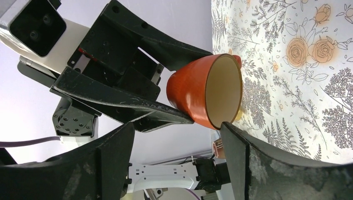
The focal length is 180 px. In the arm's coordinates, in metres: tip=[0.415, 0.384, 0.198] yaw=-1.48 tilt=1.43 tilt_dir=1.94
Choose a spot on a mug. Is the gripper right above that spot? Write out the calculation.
Mug: at (195, 94)
Going straight down, the gripper lands at: (187, 122)
Offset right in the image ≈ -0.014 m, after correcting for the viewing angle (in raw pixels, the point is right of the landing spot)
Offset up in the image ≈ 0.023 m
Image right, in the arm's axes = (cos(yaw), sin(yaw)) = (cos(-1.48), sin(-1.48)) = (0.091, -0.996)
Image up, in the arm's axes = (-sin(yaw), cos(yaw)) = (0.996, 0.091)
Move = offset right * image right + offset up * image up = -0.014 * (0.091, -0.996) + 0.023 * (0.996, 0.091) = (0.022, 0.016) m
Target = tip + move = (0.415, 0.384) + (0.022, 0.016) = (0.437, 0.400) m
Length of the move = sqrt(0.022^2 + 0.016^2) = 0.027 m
Lined up (within 0.02 m)? 0.027 >= 0.02, so no
